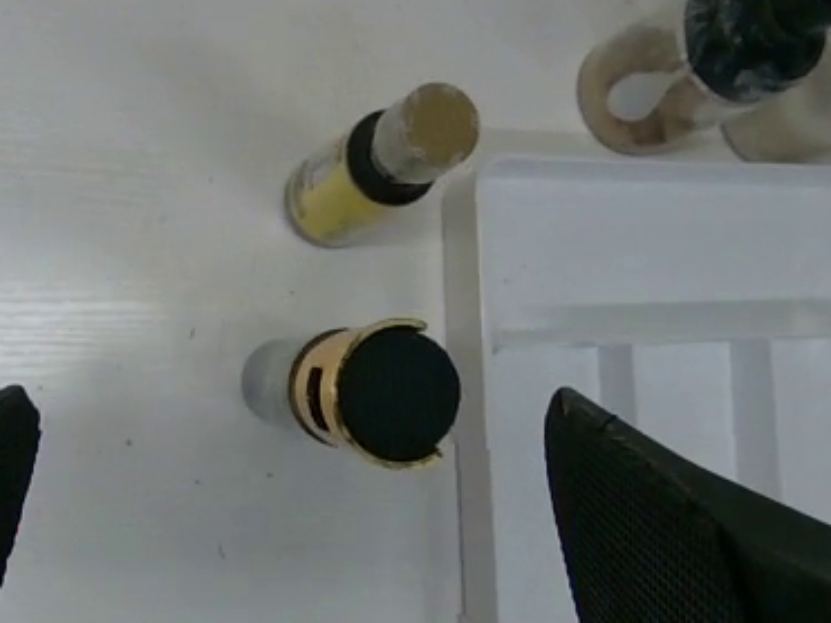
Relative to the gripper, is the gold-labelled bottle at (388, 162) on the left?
No

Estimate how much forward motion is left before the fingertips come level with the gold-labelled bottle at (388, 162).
14.4cm

